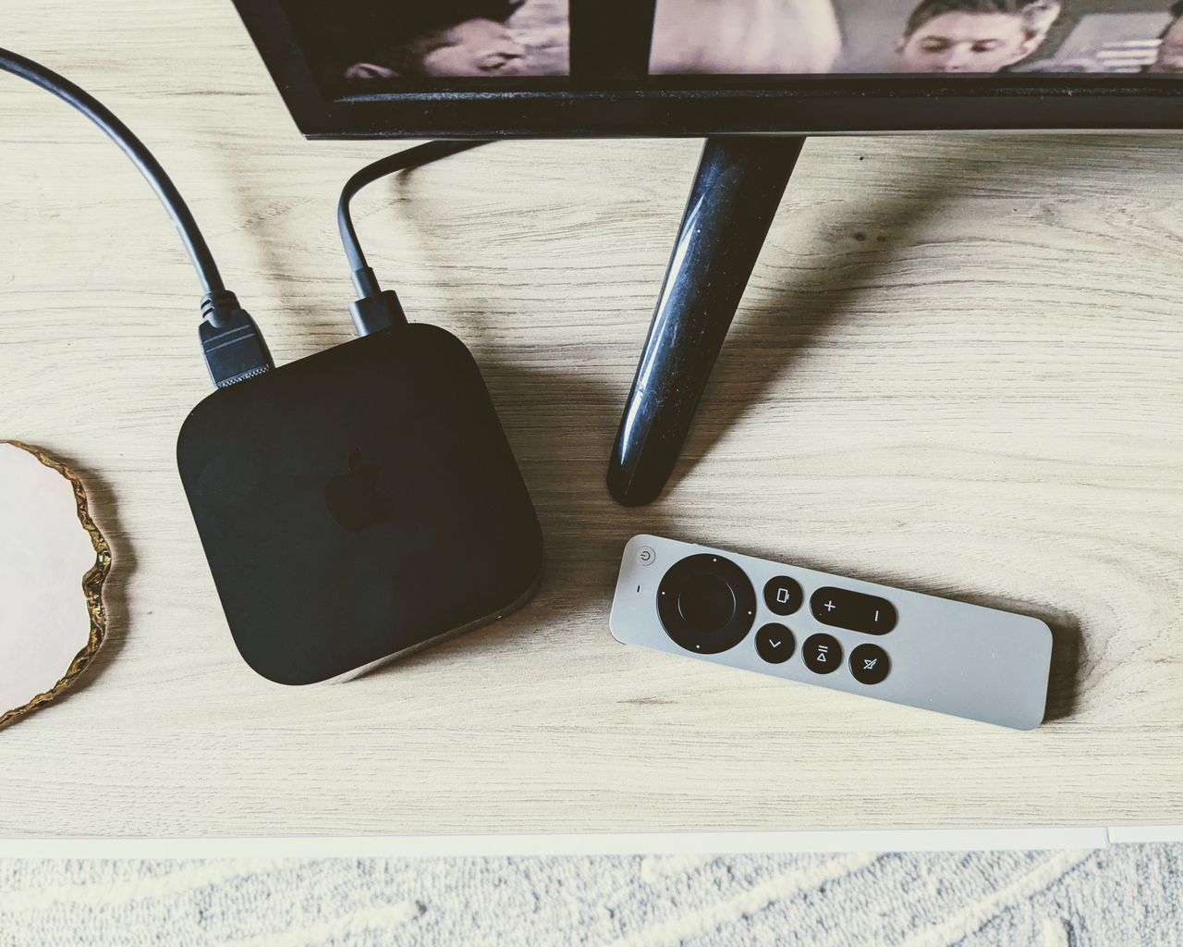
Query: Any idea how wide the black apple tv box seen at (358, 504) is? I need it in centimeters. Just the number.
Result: 9.2
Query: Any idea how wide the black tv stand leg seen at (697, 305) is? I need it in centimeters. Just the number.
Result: 2.2
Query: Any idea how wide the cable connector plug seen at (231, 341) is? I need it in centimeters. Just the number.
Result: 1.8
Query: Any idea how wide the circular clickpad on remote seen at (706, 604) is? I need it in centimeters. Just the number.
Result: 3.1
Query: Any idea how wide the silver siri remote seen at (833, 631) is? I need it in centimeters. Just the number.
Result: 3.2
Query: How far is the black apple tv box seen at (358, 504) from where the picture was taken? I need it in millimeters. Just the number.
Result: 332
